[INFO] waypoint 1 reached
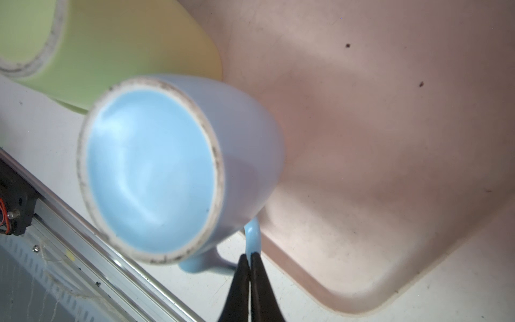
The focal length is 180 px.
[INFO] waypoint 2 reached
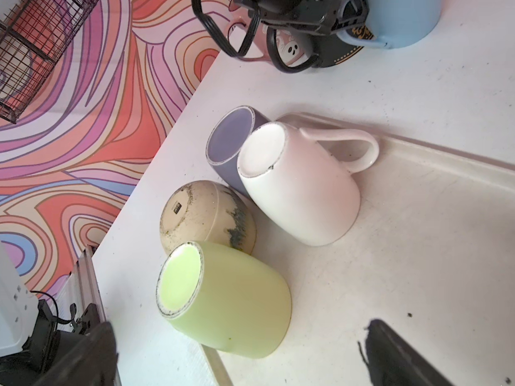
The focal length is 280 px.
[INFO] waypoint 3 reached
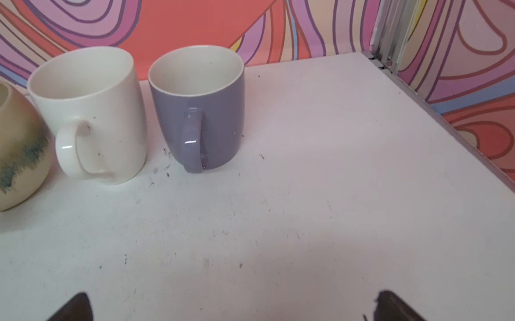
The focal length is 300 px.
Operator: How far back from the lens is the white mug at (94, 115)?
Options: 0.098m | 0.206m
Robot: 0.206m
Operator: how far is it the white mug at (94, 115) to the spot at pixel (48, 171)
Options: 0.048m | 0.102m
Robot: 0.102m
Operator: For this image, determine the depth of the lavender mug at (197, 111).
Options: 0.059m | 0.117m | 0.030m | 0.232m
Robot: 0.232m
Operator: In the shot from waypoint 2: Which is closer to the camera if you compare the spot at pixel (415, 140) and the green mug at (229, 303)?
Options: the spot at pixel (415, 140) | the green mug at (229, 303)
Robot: the green mug at (229, 303)
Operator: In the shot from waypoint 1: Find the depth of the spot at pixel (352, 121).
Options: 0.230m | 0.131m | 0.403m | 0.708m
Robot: 0.131m
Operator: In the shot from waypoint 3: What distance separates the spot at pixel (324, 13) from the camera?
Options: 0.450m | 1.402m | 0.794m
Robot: 0.450m
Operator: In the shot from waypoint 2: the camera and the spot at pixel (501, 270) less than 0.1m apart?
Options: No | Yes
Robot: No
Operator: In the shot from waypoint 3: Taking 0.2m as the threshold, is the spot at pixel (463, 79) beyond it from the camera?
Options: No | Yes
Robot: Yes
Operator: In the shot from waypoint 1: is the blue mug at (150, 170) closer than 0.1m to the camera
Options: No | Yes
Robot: Yes
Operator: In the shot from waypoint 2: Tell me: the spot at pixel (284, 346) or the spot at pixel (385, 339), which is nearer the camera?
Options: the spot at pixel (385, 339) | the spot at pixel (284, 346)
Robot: the spot at pixel (385, 339)
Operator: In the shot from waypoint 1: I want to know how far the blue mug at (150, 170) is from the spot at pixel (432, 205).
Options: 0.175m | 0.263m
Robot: 0.175m
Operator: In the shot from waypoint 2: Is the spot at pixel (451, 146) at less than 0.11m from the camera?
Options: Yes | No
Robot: No
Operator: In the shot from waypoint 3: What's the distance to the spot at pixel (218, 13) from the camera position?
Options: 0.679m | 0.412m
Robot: 0.412m
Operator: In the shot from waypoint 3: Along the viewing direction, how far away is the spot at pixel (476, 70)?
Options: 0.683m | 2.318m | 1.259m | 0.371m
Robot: 0.371m
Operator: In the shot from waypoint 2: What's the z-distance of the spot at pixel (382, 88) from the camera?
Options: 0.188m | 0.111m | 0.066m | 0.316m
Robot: 0.316m
